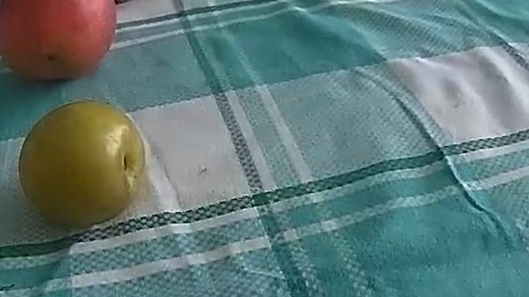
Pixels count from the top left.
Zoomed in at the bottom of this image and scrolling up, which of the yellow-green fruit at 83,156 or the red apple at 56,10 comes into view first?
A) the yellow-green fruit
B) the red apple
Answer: A)
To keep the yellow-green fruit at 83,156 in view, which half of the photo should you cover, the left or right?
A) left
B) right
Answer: B)
